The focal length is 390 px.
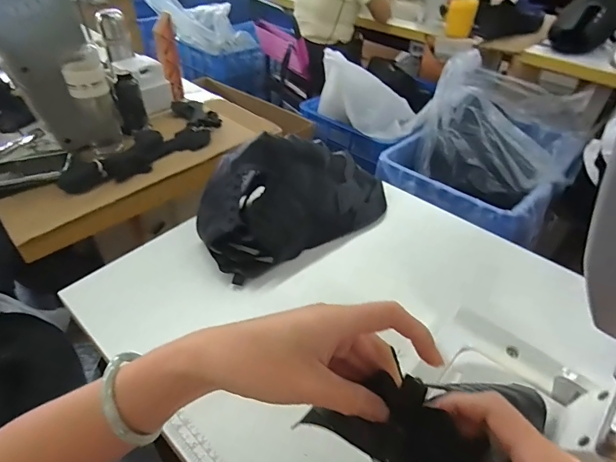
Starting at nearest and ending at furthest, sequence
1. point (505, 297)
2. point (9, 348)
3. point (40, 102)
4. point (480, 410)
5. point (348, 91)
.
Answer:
point (480, 410)
point (505, 297)
point (9, 348)
point (40, 102)
point (348, 91)

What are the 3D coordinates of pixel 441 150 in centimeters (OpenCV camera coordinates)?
(40.9, -24.5, 123.1)

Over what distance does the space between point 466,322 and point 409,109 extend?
960mm

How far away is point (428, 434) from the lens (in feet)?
0.780

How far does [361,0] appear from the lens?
58.46 inches

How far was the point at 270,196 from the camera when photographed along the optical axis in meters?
0.544

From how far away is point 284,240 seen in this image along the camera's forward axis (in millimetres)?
551

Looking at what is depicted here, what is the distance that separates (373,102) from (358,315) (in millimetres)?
1100

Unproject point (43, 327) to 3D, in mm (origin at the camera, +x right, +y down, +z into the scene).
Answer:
(-403, 148, 579)

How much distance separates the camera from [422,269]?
22.25 inches

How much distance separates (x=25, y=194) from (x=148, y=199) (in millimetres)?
201

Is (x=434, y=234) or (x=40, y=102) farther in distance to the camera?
(x=40, y=102)

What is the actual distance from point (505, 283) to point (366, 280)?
0.571 ft

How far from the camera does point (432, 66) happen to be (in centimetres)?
160.2

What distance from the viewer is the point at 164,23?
851 mm

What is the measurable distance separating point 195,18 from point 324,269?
171.3cm

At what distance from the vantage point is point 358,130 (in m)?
1.286

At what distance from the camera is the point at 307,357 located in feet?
0.760

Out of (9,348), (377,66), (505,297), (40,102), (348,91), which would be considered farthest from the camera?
(377,66)

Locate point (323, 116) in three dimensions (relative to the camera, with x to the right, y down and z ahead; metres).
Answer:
(0.051, -0.392, 1.346)

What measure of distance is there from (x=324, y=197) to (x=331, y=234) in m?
0.062

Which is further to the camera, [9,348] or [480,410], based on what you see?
[9,348]

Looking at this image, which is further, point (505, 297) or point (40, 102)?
point (40, 102)
